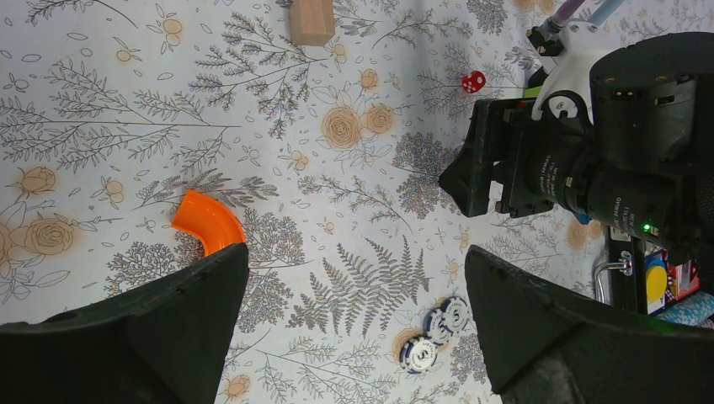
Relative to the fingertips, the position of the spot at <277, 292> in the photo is lower.
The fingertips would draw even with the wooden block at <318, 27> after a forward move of 219mm.
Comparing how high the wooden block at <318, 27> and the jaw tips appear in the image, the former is higher.
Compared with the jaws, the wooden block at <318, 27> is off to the left.
